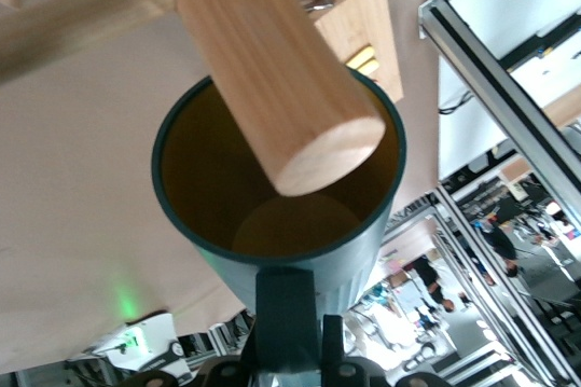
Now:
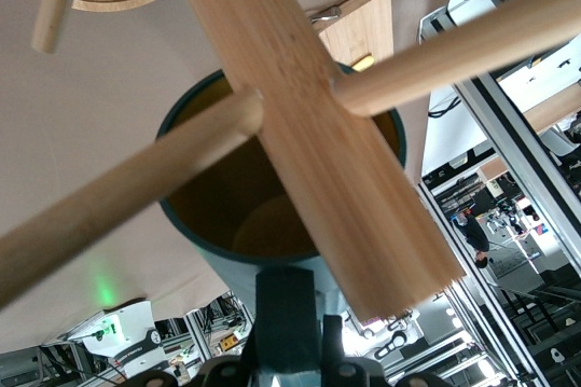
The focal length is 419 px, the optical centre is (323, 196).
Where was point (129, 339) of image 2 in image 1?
[152, 351]
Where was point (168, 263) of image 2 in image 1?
[186, 273]
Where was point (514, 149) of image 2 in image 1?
[522, 129]
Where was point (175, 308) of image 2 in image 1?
[198, 322]
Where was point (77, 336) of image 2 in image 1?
[101, 350]
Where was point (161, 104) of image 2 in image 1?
[163, 101]
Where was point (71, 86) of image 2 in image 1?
[73, 83]
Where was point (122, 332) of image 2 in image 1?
[144, 345]
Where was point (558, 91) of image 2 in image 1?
[576, 85]
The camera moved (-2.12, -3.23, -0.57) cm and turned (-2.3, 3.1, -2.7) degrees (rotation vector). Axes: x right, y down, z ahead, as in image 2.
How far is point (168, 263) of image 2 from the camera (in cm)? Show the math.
Match in image 1: (186, 273)
Lens distortion: small
With the camera's turn undone = (186, 273) rotated by (2.3, -3.1, 2.7) degrees = (158, 250)
Disparity in y = 250 - 263 = -13 px
Pixels from centre = 250 - 196 = 54 px
Depth = (focal length · move down - pixels from centre · move ahead) / disparity = (419 · (-3.23) - 54 · (-0.57)) / (-13) = (-1353.37 - (-30.78)) / (-13) = -1322.59 / (-13) = 101.7 cm
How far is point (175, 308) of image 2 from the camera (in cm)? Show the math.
Match in image 1: (198, 322)
Lens distortion: small
With the camera's turn undone = (198, 322) rotated by (2.3, -3.1, 2.7) degrees = (169, 299)
Disparity in y = 299 - 308 = -9 px, too small to triangulate
Estimated depth ≈ 158.5 cm
